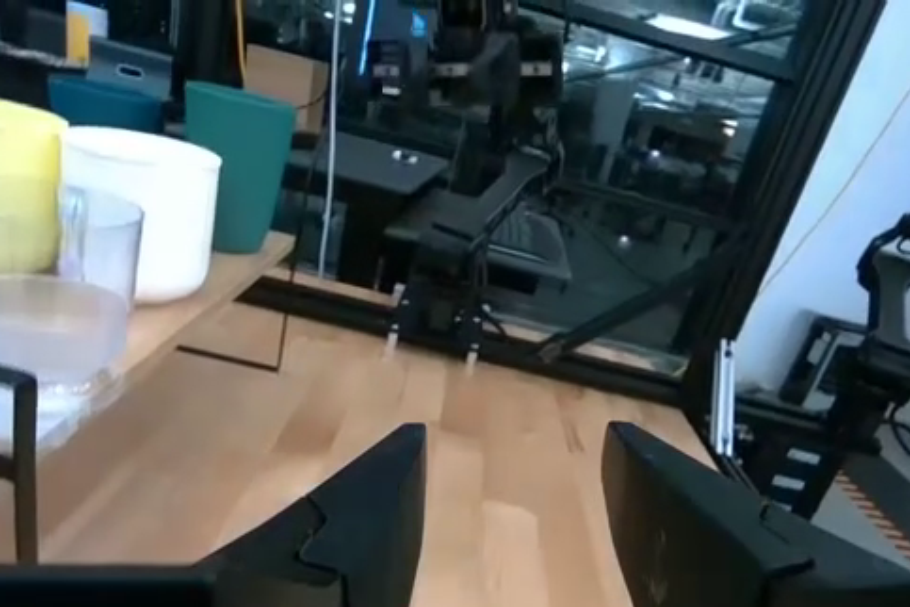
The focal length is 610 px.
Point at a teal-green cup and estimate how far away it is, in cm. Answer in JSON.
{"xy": [238, 123], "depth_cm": 46.8}
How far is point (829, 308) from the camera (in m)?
3.316
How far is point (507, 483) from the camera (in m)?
0.569
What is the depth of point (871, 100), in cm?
298.8
